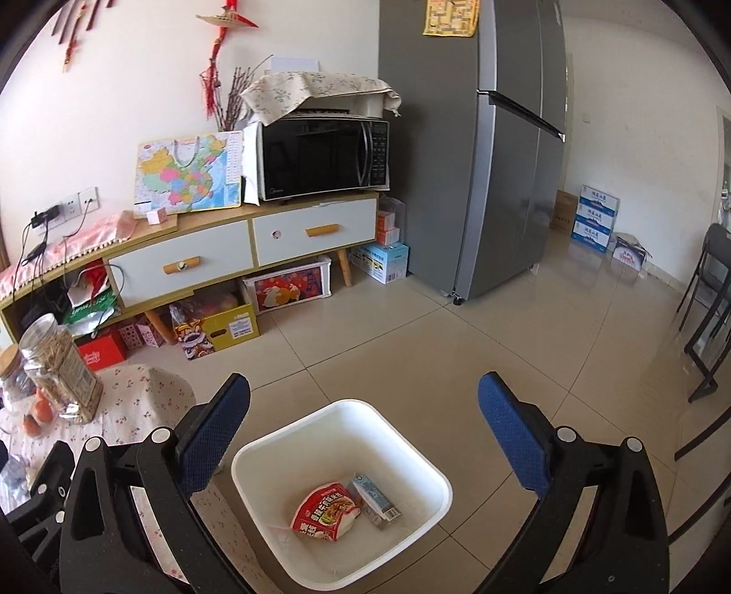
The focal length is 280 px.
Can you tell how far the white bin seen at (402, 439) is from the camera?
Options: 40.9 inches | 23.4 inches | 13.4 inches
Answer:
13.4 inches
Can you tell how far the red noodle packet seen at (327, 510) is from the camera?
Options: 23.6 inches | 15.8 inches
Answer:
15.8 inches
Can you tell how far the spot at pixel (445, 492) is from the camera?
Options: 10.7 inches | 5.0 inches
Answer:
10.7 inches
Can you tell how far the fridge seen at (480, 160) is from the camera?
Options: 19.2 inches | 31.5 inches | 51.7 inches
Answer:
31.5 inches
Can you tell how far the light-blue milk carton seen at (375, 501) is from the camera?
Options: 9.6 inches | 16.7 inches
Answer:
16.7 inches
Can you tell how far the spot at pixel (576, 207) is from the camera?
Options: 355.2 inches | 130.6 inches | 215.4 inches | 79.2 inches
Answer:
79.2 inches
